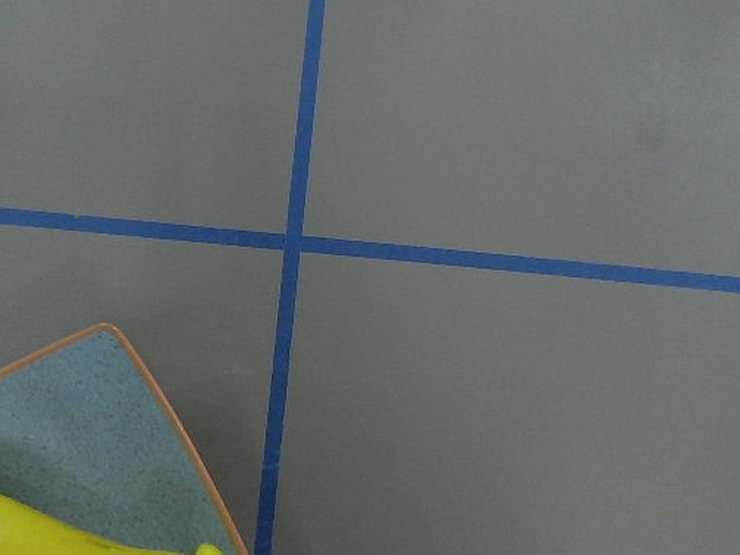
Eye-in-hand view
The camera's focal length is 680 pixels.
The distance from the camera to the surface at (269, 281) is 42 centimeters.
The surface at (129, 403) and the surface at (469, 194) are 23 centimeters apart.
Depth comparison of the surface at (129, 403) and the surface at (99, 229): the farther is the surface at (99, 229).
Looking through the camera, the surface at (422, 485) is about 42 centimeters away.
